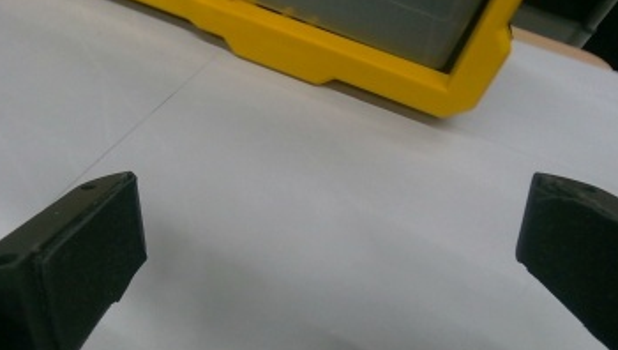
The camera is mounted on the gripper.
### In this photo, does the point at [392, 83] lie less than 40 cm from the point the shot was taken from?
yes

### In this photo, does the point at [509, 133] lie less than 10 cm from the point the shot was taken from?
no

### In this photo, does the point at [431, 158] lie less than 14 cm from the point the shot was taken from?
no

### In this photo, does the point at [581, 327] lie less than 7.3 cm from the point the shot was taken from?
no

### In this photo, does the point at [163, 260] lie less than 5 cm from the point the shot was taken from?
no

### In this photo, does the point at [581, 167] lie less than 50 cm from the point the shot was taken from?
yes

